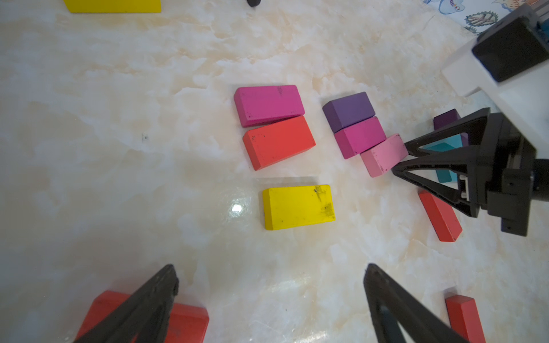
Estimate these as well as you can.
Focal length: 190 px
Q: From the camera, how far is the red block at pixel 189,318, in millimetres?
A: Approx. 109 mm
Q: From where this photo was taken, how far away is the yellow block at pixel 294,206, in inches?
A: Approx. 6.0 in
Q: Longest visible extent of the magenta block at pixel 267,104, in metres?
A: Approx. 0.062 m
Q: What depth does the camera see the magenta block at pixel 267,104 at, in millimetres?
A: Approx. 167 mm
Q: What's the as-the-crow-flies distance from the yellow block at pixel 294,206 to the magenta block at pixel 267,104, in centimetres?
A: Approx. 8.4 cm
